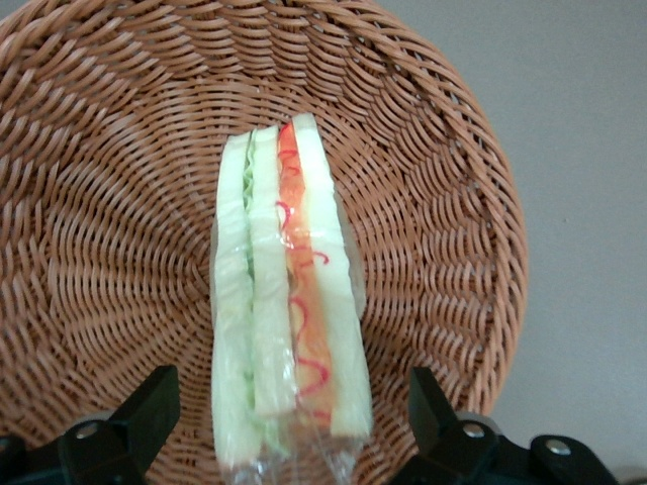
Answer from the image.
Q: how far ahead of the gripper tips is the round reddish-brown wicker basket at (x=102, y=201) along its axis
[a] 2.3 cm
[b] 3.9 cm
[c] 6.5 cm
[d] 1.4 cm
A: c
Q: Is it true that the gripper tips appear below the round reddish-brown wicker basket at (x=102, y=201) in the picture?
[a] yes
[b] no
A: a
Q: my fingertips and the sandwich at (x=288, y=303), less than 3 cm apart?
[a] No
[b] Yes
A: a
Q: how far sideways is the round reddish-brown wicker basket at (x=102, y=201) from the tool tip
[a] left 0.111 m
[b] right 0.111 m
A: a
